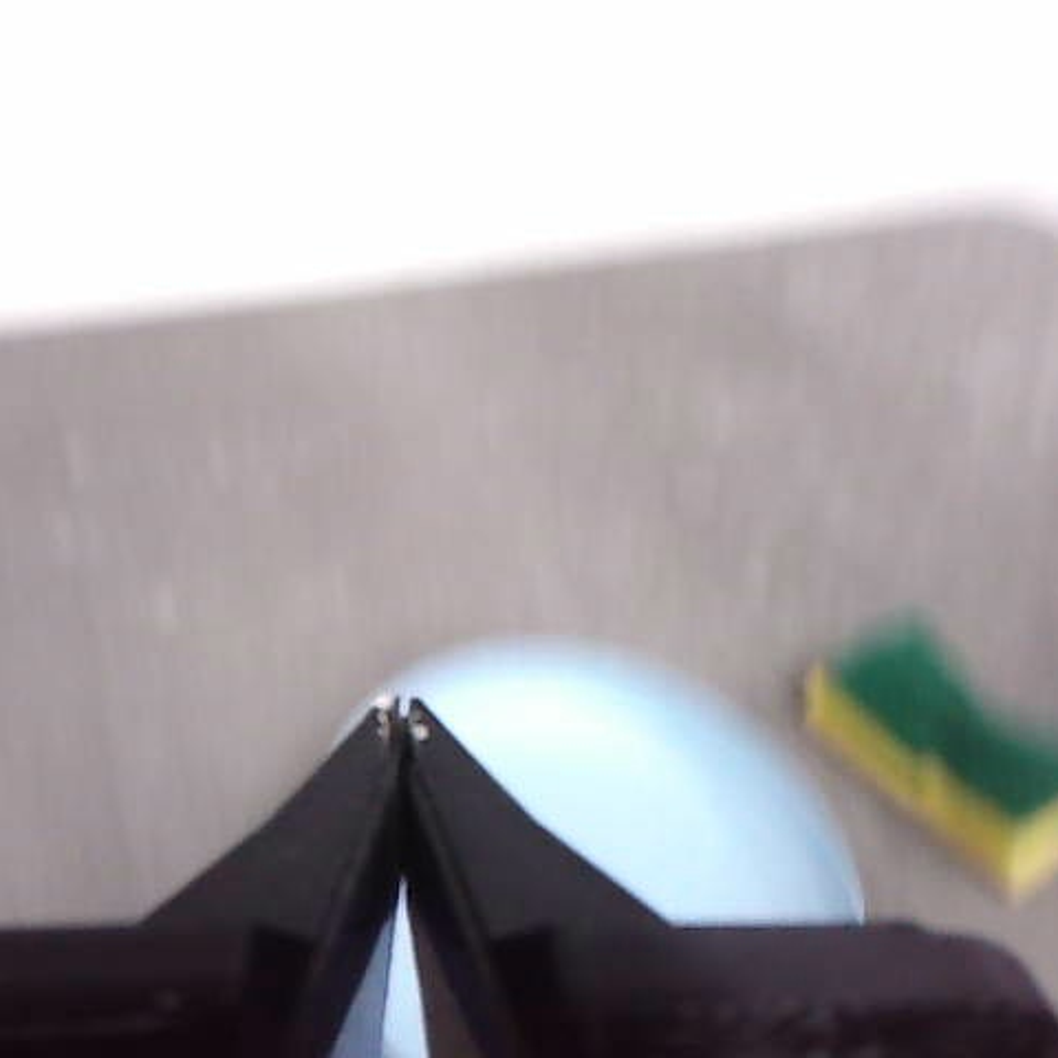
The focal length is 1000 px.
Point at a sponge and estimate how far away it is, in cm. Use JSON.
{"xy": [959, 748], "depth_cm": 40.6}
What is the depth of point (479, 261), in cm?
81.7
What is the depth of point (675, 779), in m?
0.41
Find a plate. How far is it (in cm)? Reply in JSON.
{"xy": [629, 785], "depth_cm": 40.8}
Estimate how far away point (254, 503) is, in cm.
56.0
